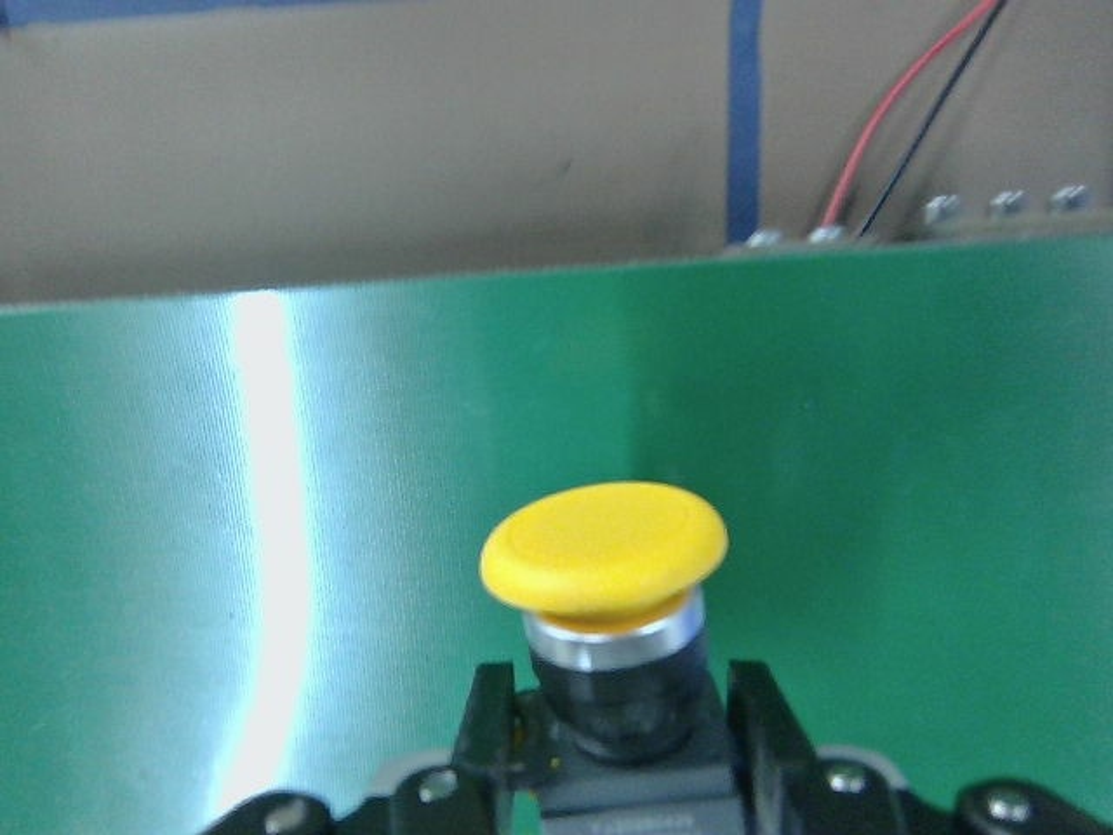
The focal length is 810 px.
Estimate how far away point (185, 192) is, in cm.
26.4
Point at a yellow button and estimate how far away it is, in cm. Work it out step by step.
Position in the image: (600, 552)
Opposite edges: (482, 552), (724, 552)
Size in the image = 724 - 482 = 242 px
Real size: about 4.2 cm
Distance from the camera = focal length * real size / size in the image = 810 * 4.2 / 242 = 14.1 cm
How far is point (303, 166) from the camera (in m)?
0.260
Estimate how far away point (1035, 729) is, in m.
0.205
